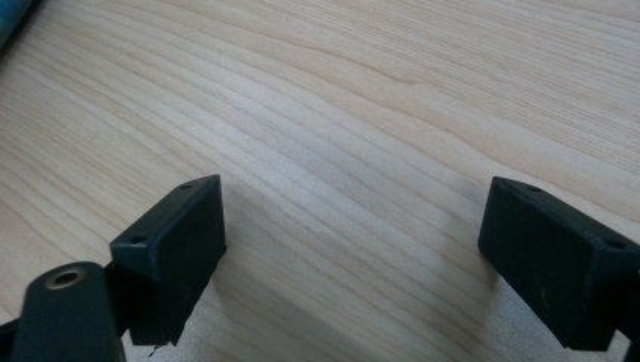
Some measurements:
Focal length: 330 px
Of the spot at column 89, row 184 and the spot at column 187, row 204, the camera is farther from the spot at column 89, row 184.
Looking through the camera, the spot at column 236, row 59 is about 13.9 centimeters away.
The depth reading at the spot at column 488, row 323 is 9.1 centimeters.
